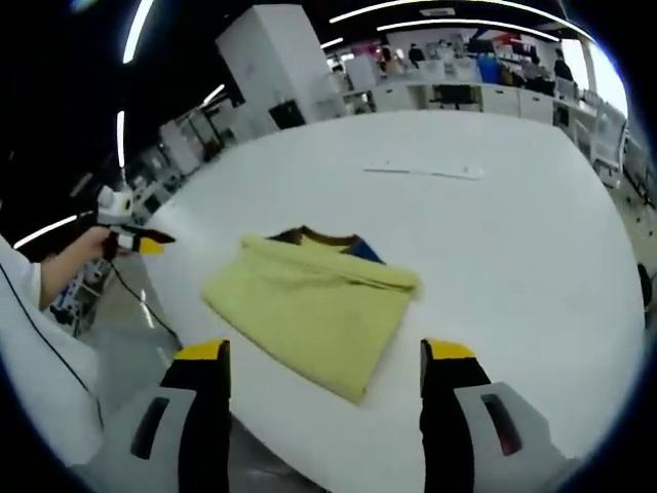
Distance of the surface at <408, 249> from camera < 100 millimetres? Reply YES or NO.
NO.
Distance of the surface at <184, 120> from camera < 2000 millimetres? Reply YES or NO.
NO.
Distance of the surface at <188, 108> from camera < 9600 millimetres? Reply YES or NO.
YES.
